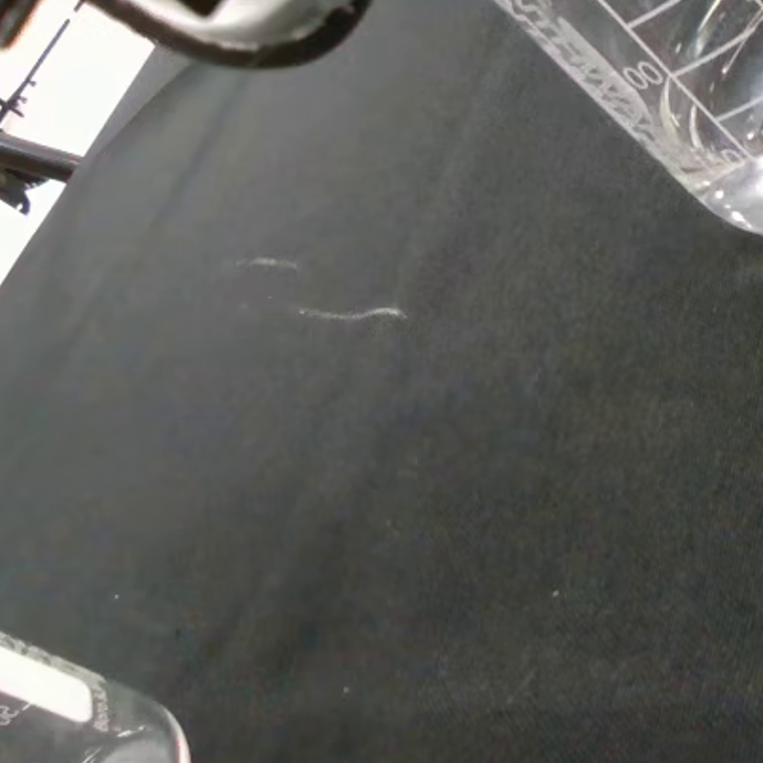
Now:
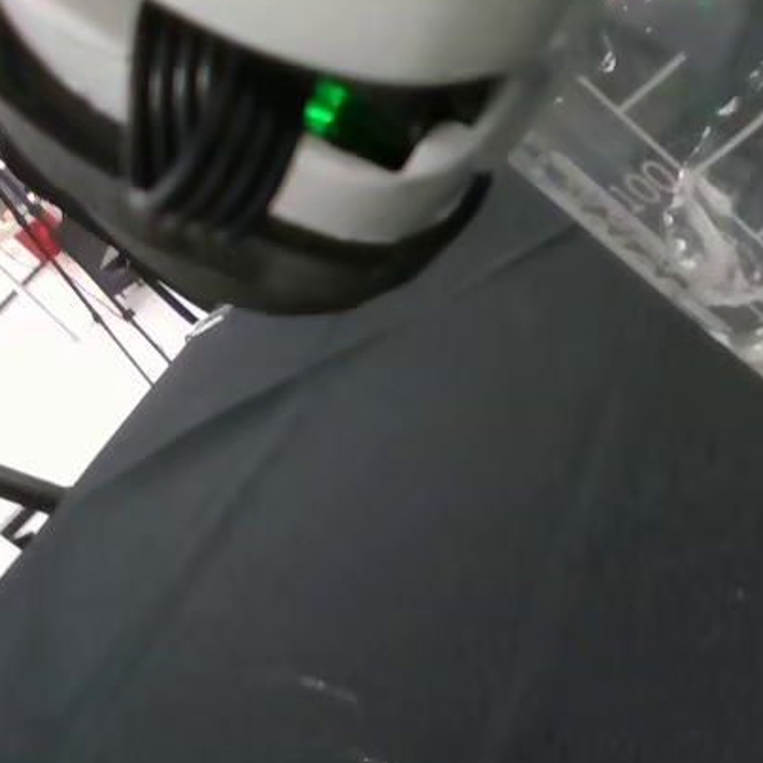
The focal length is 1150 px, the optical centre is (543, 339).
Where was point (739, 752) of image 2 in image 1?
[612, 227]
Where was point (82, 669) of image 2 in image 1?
[85, 297]
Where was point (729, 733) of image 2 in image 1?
[606, 213]
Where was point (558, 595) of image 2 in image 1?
[473, 136]
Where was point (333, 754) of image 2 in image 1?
[276, 314]
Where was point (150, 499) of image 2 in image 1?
[145, 147]
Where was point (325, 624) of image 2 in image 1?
[278, 212]
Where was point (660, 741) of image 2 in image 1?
[545, 236]
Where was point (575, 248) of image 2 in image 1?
out of view
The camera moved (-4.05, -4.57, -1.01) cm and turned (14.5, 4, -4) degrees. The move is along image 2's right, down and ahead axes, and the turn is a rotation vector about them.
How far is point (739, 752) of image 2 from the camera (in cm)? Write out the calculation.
Same point in image 1: (612, 227)
Lens distortion: small
Corrected for the turn = (612, 227) rotated by (-14.5, -4, 4) degrees = (529, 522)
Shift in y = 522 - 752 = -230 px
Pixels from centre = 522 - 339 = 183 px
Depth = (focal length * move down - pixels from centre * move ahead) / shift = (1150 * (-4.57) - 183 * (-1.01)) / (-230) = (-5255.5 - (-184.83)) / (-230) = -5070.67 / (-230) = 22.0 cm
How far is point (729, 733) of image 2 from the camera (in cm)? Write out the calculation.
Same point in image 1: (606, 213)
Lens distortion: small
Corrected for the turn = (606, 213) rotated by (-14.5, -4, 4) degrees = (524, 507)
Shift in y = 507 - 733 = -226 px
Pixels from centre = 507 - 339 = 168 px
Depth = (focal length * move down - pixels from centre * move ahead) / shift = (1150 * (-4.57) - 168 * (-1.01)) / (-226) = (-5255.5 - (-169.68)) / (-226) = -5085.82 / (-226) = 22.5 cm
